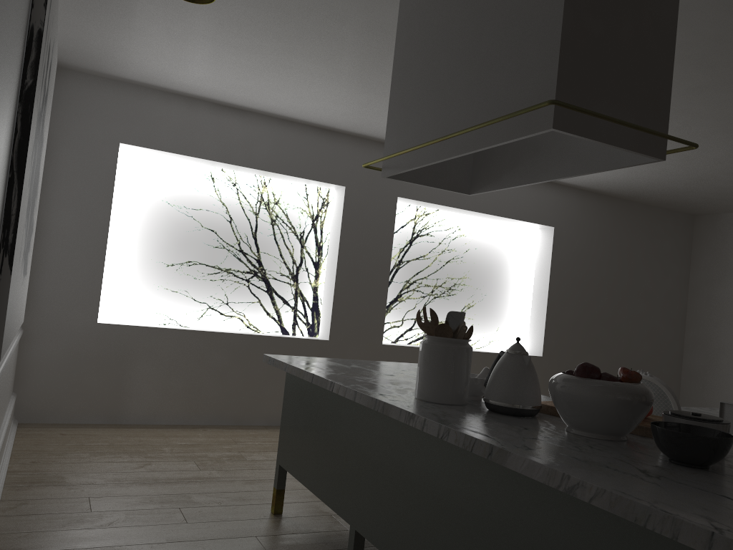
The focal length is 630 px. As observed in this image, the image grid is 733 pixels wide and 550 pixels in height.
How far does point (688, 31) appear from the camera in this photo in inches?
112

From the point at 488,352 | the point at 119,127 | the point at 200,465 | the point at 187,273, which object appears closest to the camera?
the point at 200,465

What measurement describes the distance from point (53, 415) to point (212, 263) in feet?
5.26

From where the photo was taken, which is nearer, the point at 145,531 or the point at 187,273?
the point at 145,531

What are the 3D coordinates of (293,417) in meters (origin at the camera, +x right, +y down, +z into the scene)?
(-0.33, 0.64, 2.85)

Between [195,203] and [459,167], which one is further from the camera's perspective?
[195,203]

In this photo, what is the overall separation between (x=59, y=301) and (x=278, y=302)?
5.65 feet

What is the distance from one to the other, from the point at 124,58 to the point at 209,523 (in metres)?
2.83

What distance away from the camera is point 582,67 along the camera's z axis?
5.20 ft

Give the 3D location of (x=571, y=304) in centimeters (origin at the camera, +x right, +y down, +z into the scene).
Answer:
(203, 29, 628)

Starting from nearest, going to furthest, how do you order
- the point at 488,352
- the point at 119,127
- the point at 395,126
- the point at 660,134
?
the point at 660,134 < the point at 395,126 < the point at 119,127 < the point at 488,352

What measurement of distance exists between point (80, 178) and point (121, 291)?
0.93m

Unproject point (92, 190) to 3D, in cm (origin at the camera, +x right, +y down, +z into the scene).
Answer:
(-188, -58, 435)

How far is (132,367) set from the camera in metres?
4.47

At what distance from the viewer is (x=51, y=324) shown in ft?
13.9

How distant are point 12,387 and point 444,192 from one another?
363 cm

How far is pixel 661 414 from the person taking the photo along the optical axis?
123 inches

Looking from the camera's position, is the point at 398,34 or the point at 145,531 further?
the point at 145,531

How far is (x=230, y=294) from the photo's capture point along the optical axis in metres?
5.19

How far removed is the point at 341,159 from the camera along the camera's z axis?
5.17m

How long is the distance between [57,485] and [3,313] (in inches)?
63.3

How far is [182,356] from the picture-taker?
4.62m

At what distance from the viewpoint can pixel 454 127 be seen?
194 cm
